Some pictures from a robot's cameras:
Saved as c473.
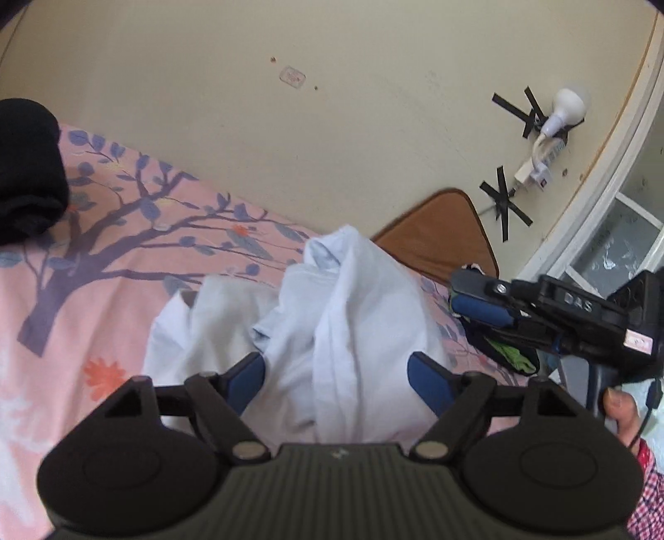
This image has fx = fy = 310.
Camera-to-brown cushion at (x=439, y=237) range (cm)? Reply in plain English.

The brown cushion at (x=439, y=237) appears at a camera distance of 60.0 cm.

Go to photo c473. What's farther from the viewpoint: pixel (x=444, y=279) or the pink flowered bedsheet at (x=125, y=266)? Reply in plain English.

Of pixel (x=444, y=279) and the pink flowered bedsheet at (x=125, y=266), the one farther from the camera is pixel (x=444, y=279).

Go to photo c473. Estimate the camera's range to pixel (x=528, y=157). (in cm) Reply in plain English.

From where the picture was taken, pixel (x=528, y=157) is about 55.2 cm away.

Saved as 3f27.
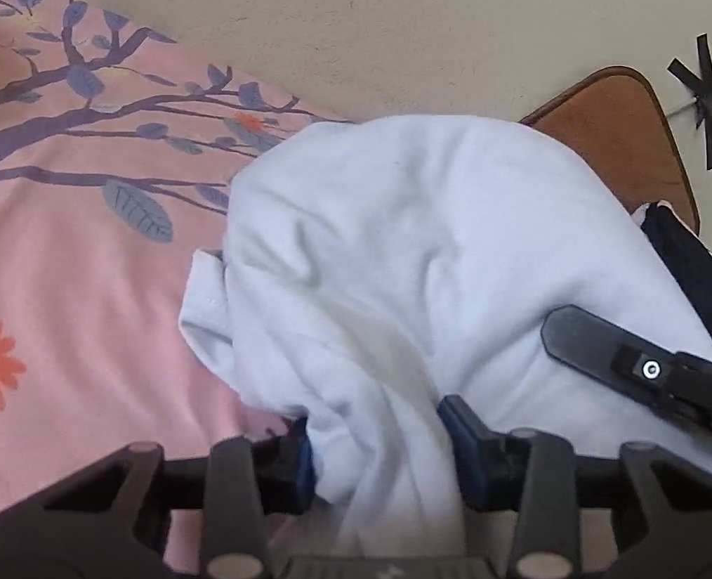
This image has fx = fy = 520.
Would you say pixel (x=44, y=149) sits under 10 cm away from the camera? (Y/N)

N

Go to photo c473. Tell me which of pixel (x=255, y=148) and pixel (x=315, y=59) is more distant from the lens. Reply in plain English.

Of pixel (x=255, y=148) and pixel (x=315, y=59), the one sitting further away is pixel (x=255, y=148).

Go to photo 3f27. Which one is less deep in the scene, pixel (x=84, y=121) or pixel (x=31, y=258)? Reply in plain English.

Of pixel (x=84, y=121) and pixel (x=31, y=258), nearest the camera position is pixel (x=31, y=258).

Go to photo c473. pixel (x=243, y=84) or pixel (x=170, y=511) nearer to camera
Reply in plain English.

Out of pixel (x=243, y=84) and pixel (x=170, y=511), closest to the camera is pixel (x=170, y=511).

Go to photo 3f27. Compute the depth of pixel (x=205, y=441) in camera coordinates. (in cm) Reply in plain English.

The camera is separated from pixel (x=205, y=441) by 14.7 cm.

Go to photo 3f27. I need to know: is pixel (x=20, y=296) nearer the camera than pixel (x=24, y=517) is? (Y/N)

N

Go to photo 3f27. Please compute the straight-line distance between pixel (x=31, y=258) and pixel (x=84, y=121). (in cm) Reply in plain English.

Going straight from pixel (x=31, y=258) to pixel (x=84, y=121) covers 12.3 cm.

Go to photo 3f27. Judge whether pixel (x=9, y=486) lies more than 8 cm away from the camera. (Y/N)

Y

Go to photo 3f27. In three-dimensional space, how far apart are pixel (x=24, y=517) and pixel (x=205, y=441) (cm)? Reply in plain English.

The distance from pixel (x=24, y=517) to pixel (x=205, y=441) is 8.5 cm.

